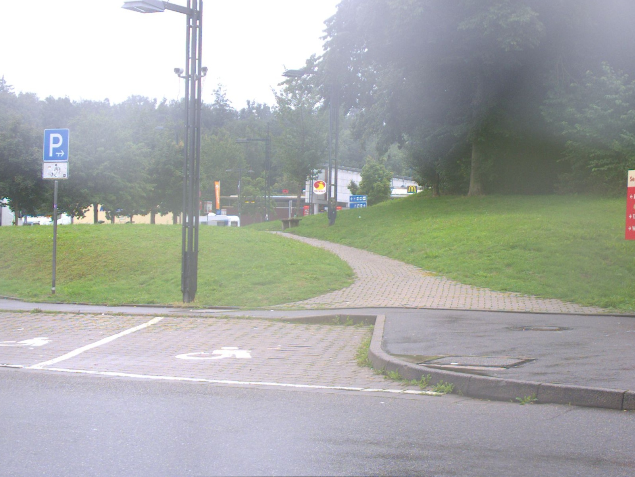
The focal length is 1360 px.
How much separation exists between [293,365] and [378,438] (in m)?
5.32

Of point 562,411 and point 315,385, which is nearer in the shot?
point 562,411

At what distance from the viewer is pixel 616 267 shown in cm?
2784

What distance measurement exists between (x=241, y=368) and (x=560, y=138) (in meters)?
35.7

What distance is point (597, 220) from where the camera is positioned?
1299 inches

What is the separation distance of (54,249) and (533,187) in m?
24.3

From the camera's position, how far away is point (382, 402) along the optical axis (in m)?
11.5

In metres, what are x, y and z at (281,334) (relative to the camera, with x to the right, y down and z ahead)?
(-0.47, 1.27, 18.22)

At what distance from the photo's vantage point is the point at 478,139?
1856 inches

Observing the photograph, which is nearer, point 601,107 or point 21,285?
point 21,285

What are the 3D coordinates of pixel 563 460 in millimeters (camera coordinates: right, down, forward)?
(1565, 1404, 8679)

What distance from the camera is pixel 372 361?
14372 mm

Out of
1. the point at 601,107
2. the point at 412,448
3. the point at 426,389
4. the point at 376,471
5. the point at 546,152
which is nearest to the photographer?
the point at 376,471

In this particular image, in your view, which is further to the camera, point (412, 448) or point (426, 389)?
point (426, 389)

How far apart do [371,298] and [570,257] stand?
6.90 meters

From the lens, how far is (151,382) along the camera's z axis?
13.4 meters

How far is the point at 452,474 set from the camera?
8125 mm

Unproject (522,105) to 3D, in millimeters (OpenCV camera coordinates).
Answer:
(6869, -4448, 45734)

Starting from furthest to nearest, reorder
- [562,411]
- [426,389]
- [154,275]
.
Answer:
[154,275], [426,389], [562,411]

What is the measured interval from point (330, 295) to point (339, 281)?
143 cm

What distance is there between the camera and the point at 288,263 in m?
26.5

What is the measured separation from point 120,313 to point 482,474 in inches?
544

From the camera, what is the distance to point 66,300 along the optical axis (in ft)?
80.6
